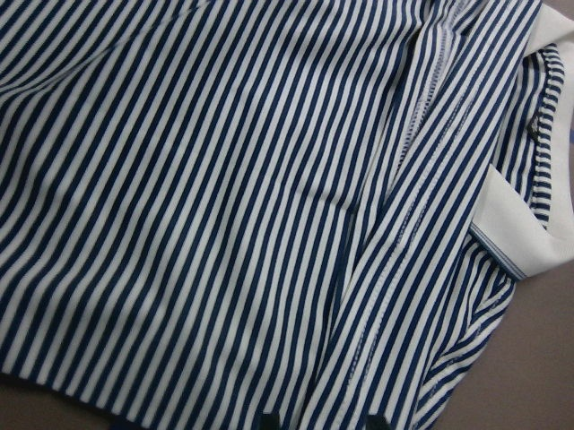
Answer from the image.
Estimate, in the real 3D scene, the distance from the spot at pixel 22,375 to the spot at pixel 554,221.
Roughly 264 mm
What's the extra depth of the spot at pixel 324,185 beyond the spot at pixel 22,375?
Roughly 50 mm
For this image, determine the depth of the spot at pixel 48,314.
Roughly 164 mm
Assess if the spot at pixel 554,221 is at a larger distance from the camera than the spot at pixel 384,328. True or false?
True
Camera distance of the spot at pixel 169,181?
Roughly 192 mm
